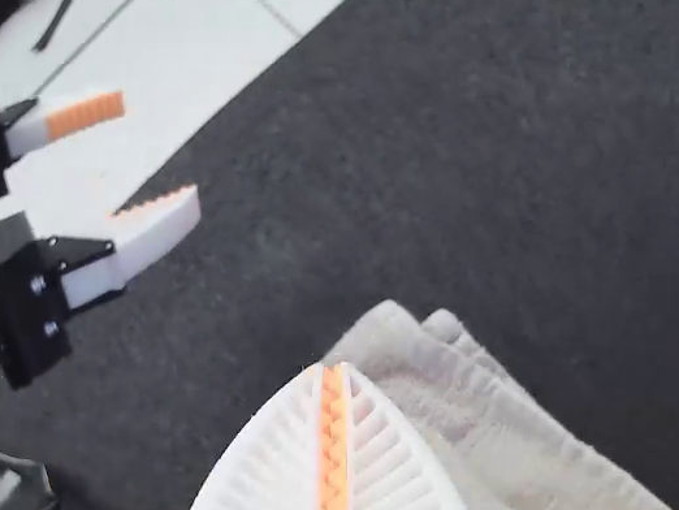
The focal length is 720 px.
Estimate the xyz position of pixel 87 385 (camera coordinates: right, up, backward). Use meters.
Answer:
(-0.148, -0.077, -0.395)

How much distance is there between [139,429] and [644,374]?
25.7cm

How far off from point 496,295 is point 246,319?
0.128 metres

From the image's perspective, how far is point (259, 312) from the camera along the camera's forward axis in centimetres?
35.9

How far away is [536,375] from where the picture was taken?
0.282 meters

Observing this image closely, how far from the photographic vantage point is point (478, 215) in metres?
0.330

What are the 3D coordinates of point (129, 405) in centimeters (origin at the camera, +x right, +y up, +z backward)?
(-11.5, -8.3, -37.4)

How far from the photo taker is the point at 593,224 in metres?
0.302

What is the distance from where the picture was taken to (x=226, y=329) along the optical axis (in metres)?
0.364

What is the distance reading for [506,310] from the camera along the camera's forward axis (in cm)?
30.2

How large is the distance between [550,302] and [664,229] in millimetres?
62

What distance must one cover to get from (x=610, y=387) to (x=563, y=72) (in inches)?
6.62

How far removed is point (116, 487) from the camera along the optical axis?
35.5cm

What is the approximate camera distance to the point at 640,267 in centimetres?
28.3

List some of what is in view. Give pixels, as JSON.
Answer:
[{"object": "towel", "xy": [502, 461]}]
